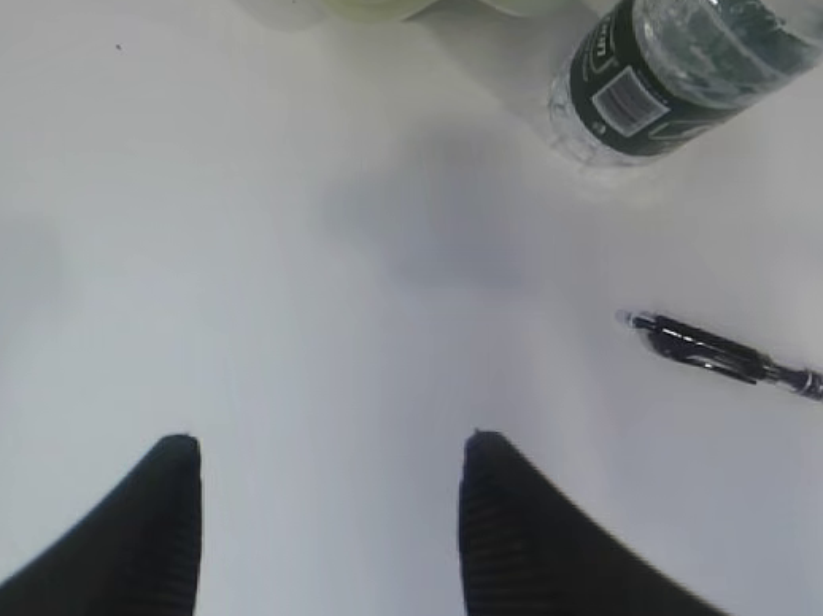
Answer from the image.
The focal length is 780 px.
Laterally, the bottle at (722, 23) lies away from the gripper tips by 11.7 centimeters right.
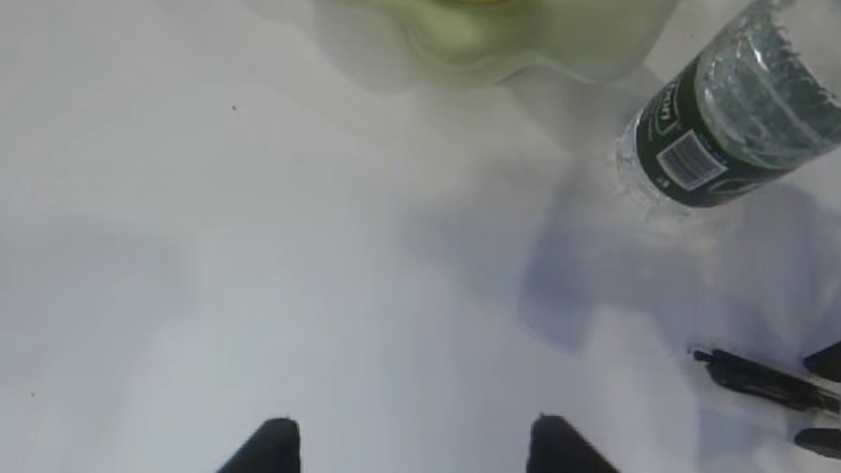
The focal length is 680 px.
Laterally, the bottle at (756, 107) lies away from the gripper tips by 11.9 centimeters right.
